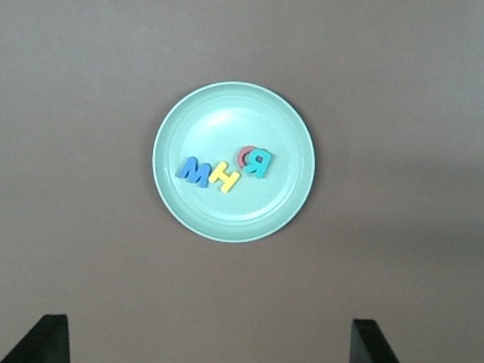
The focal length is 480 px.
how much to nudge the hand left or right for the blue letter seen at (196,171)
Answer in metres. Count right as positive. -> -0.046
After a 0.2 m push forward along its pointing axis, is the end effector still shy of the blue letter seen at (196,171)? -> Yes.
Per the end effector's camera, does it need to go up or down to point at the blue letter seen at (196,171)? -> up
